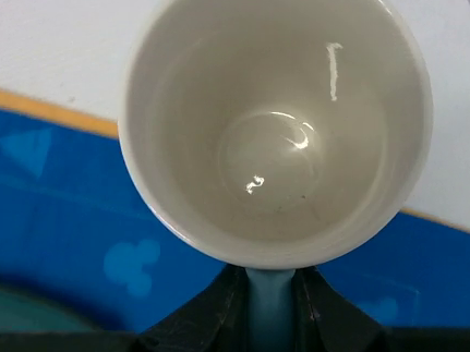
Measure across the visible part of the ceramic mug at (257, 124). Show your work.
Actual span: about 7.7 cm
Endpoints: (145, 30), (380, 228)
Apparent span = sqrt((380 - 145)^2 + (228 - 30)^2) = 307 px
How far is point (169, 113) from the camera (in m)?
0.124
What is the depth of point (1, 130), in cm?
25.9
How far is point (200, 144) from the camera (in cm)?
14.2
